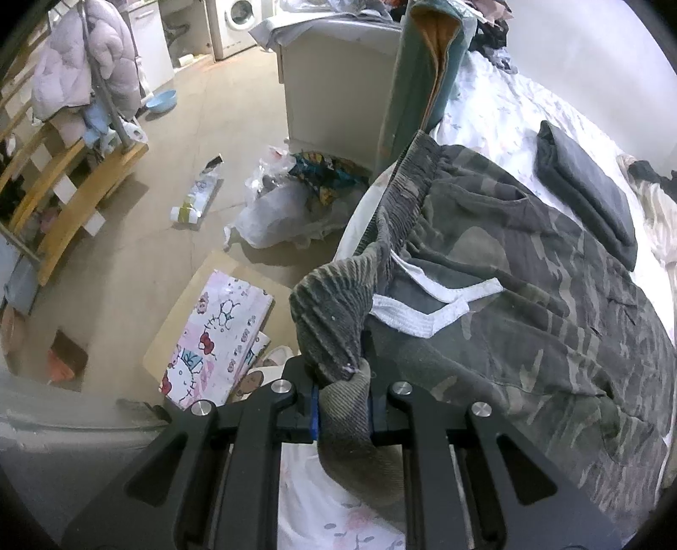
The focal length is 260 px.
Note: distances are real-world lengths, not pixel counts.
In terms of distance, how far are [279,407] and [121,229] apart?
3.730 ft

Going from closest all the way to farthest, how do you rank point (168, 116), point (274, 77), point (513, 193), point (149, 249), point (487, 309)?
1. point (487, 309)
2. point (513, 193)
3. point (149, 249)
4. point (168, 116)
5. point (274, 77)

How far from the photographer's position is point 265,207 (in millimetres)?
719

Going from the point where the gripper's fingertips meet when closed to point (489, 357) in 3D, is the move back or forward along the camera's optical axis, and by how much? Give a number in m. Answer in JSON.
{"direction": "forward", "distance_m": 0.059}

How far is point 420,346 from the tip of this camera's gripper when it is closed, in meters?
0.082

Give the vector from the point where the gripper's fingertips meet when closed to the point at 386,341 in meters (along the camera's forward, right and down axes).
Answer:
(0.052, 0.034, 0.015)

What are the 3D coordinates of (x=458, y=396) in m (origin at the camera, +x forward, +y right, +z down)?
(0.171, 0.092, 0.097)

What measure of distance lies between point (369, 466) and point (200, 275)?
2.043 feet

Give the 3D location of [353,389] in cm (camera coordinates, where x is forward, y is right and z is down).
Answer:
(8.2, 0.5, 4.0)

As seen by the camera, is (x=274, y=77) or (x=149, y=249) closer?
(x=149, y=249)

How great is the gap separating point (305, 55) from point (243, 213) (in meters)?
0.499

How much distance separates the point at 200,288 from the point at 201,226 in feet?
1.093

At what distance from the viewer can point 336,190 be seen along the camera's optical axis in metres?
0.739

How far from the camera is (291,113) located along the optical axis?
0.697 meters

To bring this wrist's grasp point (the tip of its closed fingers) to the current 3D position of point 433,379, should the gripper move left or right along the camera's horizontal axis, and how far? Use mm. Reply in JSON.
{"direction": "right", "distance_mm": 70}

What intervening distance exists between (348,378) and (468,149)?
1.075ft

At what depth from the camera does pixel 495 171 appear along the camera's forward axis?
28.0cm

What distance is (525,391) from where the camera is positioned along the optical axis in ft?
0.565

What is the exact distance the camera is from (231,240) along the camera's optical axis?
0.770 metres

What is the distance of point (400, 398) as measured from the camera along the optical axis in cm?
7.2

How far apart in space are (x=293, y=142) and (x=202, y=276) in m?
0.537

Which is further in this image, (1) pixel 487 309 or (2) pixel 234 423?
(1) pixel 487 309

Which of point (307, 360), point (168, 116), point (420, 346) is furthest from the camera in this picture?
point (168, 116)

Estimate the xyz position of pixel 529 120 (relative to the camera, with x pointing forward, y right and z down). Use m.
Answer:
(0.440, 0.476, -0.379)

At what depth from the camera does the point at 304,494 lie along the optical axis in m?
0.135

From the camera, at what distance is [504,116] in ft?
1.320

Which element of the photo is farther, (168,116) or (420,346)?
(168,116)
